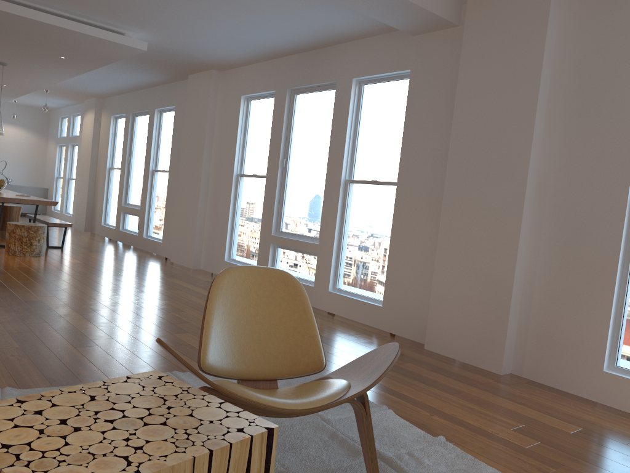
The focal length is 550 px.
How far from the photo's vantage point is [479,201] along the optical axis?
4080 millimetres

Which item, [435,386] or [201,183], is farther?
[201,183]

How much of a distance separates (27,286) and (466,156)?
4.09 meters

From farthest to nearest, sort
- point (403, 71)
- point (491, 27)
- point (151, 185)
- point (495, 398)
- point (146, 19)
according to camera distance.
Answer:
1. point (151, 185)
2. point (146, 19)
3. point (403, 71)
4. point (491, 27)
5. point (495, 398)

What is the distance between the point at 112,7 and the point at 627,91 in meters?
4.46

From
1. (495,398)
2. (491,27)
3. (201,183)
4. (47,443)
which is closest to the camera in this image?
(47,443)

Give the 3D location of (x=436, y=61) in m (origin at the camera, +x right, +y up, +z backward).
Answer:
(1.03, 1.48, -4.61)

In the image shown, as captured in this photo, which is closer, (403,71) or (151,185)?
(403,71)

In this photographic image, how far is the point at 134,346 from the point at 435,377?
2.00m

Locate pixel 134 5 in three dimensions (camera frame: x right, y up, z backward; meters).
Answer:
(-1.68, 2.15, -5.07)

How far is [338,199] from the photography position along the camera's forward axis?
546cm

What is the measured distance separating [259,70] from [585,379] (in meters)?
4.95

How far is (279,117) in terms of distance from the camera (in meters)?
6.31

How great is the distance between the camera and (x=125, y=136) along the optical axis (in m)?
9.94

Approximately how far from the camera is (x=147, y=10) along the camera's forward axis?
204 inches

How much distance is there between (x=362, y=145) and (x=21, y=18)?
11.5ft

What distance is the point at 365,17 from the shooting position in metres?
4.71

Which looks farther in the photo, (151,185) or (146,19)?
(151,185)

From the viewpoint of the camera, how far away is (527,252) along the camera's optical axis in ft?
12.8

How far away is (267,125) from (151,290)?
8.08ft

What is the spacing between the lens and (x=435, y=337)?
4.32m

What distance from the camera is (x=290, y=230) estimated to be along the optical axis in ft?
20.2

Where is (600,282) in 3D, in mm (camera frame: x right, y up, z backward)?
(1836, -299, -3513)
